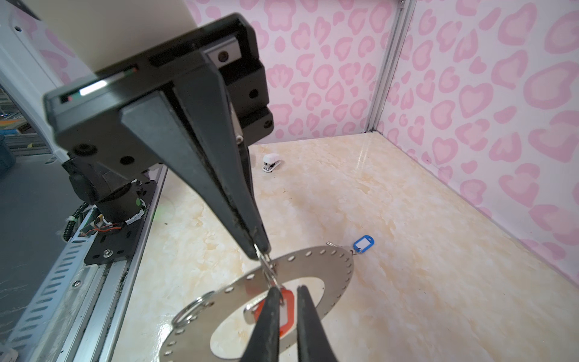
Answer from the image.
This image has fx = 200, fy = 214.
### How far is the surface at (371, 35) from where the picture was taken? Reply in plain English.
From the viewpoint of this photo, the surface at (371, 35) is 64.4 cm away.

### which of the surface at (231, 173) and the surface at (197, 339) does the camera see from farther away
Reply in plain English.
Out of the surface at (231, 173) and the surface at (197, 339), the one further from the camera is the surface at (197, 339).

### Between the surface at (159, 100) and the surface at (401, 214), what's closest to the camera? Reply in plain English.
When the surface at (159, 100) and the surface at (401, 214) are compared by distance to the camera, the closer is the surface at (159, 100).

